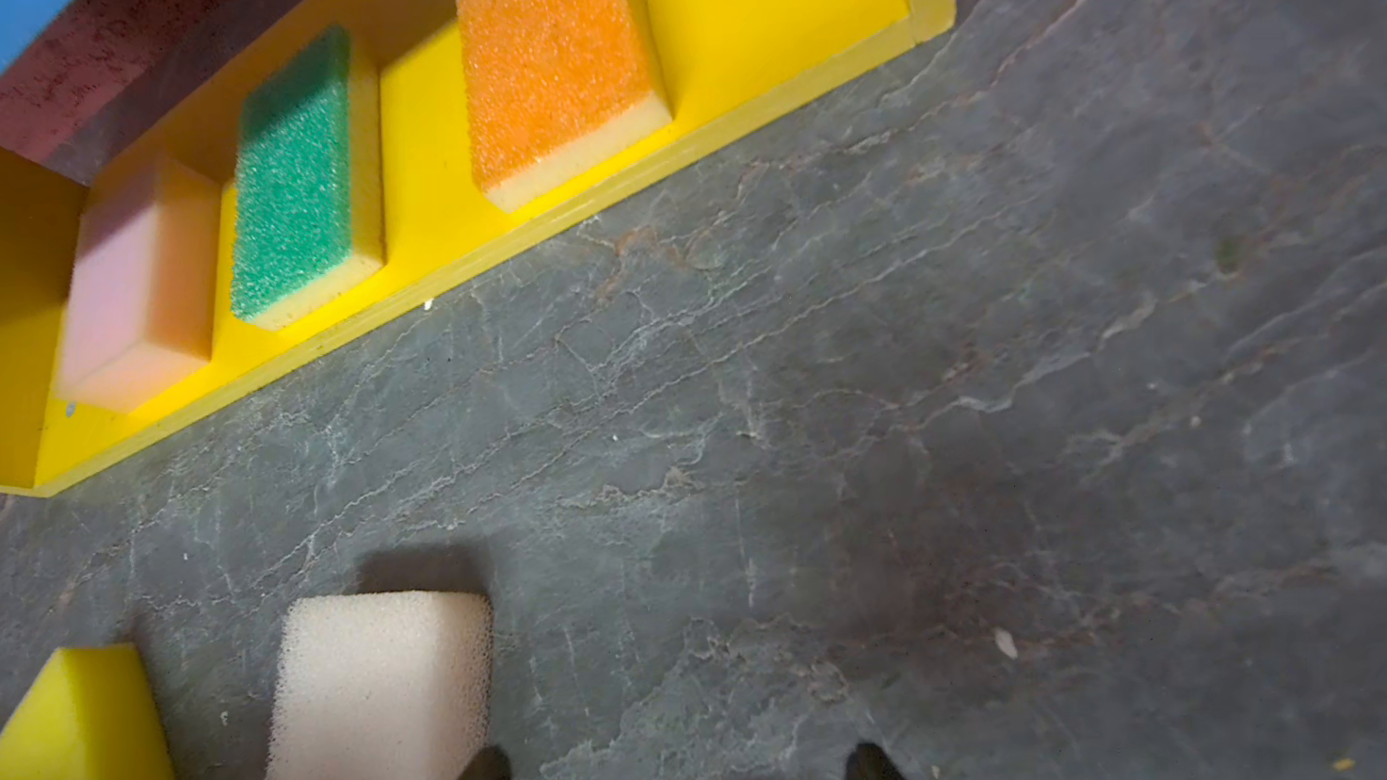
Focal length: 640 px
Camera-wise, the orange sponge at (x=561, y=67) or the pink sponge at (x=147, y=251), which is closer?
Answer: The orange sponge
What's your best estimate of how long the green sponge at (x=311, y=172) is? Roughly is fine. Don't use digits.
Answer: Twelve centimetres
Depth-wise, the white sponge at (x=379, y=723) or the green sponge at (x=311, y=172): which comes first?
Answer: The white sponge
